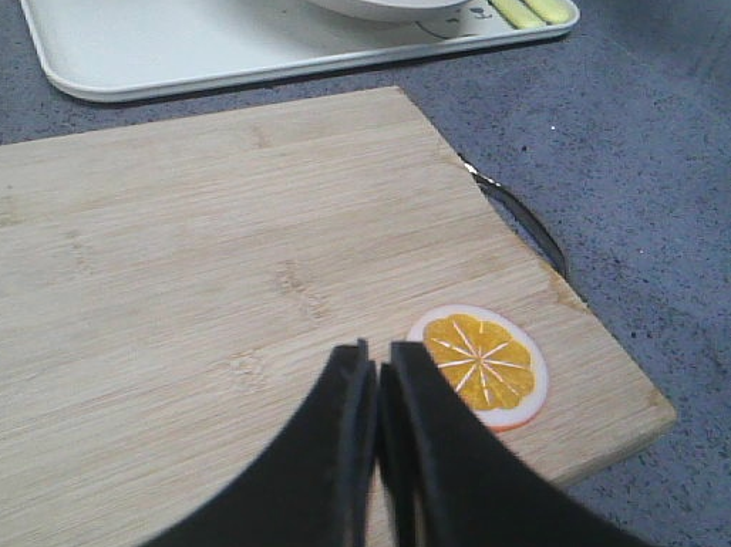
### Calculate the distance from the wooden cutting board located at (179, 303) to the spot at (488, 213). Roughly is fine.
155 millimetres.

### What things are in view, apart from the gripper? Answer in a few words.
Wooden board, citrus slice, dark handle, white tray, part of a white dish, yellow-green items

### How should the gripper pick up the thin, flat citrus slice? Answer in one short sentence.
Pinch it gently by its edges, keeping the fingertips close to the surface under it.

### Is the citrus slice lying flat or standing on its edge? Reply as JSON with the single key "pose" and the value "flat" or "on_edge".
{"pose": "flat"}

